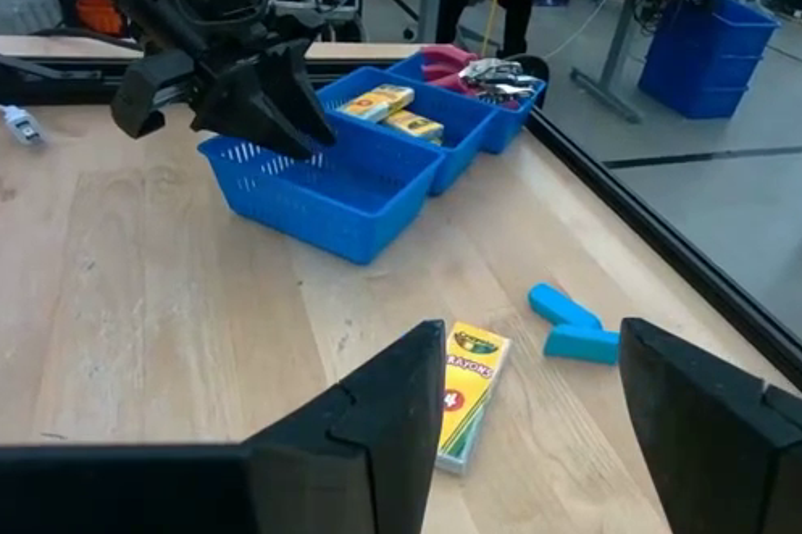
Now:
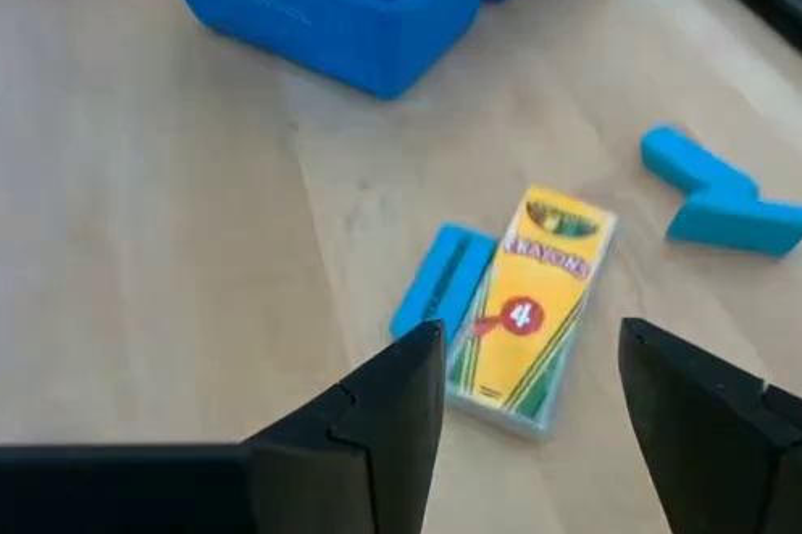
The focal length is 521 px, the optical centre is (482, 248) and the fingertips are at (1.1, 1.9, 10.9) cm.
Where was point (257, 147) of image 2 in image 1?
[274, 296]
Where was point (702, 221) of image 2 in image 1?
[563, 343]
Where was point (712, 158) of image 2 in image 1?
[572, 303]
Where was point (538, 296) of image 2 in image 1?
[460, 388]
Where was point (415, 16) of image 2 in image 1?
[384, 214]
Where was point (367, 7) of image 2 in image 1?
[356, 212]
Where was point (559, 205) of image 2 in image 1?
[474, 334]
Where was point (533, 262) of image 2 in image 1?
[458, 368]
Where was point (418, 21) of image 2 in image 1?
[386, 217]
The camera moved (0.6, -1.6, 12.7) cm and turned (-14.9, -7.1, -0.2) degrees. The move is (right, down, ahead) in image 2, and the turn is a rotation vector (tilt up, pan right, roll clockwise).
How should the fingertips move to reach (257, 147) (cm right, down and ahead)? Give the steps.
Same point in image 1: (274, 296)
Lens distortion: small
With the camera's turn undone = (274, 296) rotated by (14.9, 7.1, 0.2) degrees = (344, 160)
Disparity in x = 344 - 257 = 87 px
Pixels from centre = 344 - 482 = -138 px
Depth = (focal length * move right - pixels from centre * move ahead) / disparity = (521 * 0.6 - (-138) * 12.7) / 87 = (312.6 - (-1752.6)) / 87 = 2065.2 / 87 = 23.7 cm
Right of the camera = (x - centre x) * depth / focal length = (257 - 482) * 23.7 / 521 = -10.2 cm
Down from the camera = (y - centre y) * depth / focal length = (147 - 248) * 23.7 / 521 = -4.6 cm
Offset = (right, down, depth) - fingertips = (-10.2, -4.6, 23.7) - (1.1, 1.9, 10.9) = (-11.3, -6.5, 12.8) cm
Between the fingers? no
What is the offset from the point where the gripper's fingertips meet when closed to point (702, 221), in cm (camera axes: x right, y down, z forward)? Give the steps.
Same point in image 1: (563, 343)
Lens distortion: small
With the camera's turn undone = (563, 343) rotated by (14.9, 7.1, 0.2) degrees = (629, 207)
Disparity in x = 629 - 702 = -73 px
Pixels from centre = 629 - 482 = 147 px
Depth = (focal length * move right - pixels from centre * move ahead) / disparity = (521 * 0.6 - 147 * 12.7) / (-73) = (312.6 - 1866.9) / (-73) = -1554.3 / (-73) = 21.3 cm
Right of the camera = (x - centre x) * depth / focal length = (702 - 482) * 21.3 / 521 = 9.0 cm
Down from the camera = (y - centre y) * depth / focal length = (221 - 248) * 21.3 / 521 = -1.1 cm
Offset = (right, down, depth) - fingertips = (9.0, -1.1, 21.3) - (1.1, 1.9, 10.9) = (7.9, -3.0, 10.4) cm
Between the fingers? no
